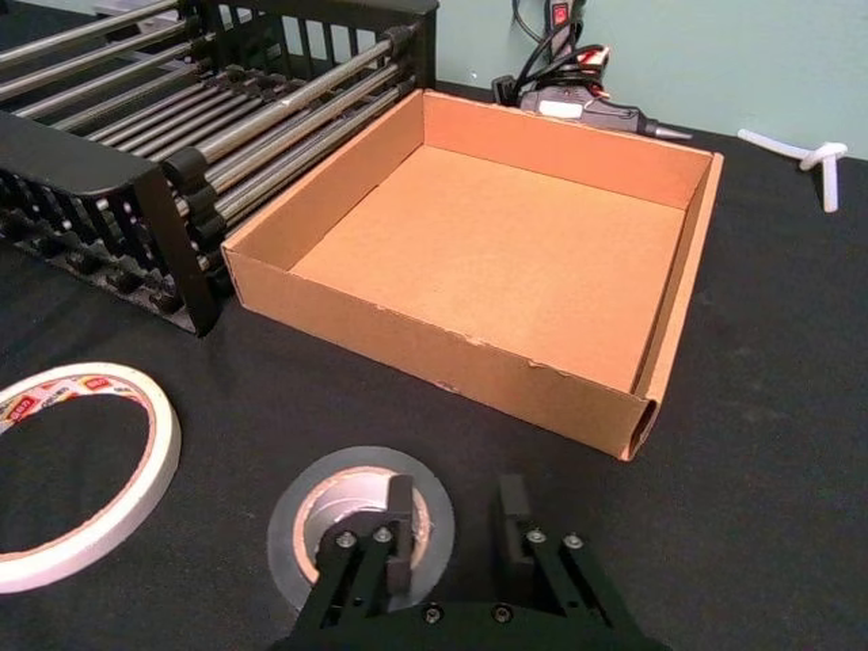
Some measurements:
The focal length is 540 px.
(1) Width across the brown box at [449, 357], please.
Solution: About 20.2 centimetres.
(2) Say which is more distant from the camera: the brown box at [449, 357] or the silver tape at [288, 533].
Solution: My answer is the brown box.
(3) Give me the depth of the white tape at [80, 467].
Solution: Roughly 21.2 centimetres.
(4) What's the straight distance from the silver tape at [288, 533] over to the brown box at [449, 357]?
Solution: Best guess: 9.1 centimetres.
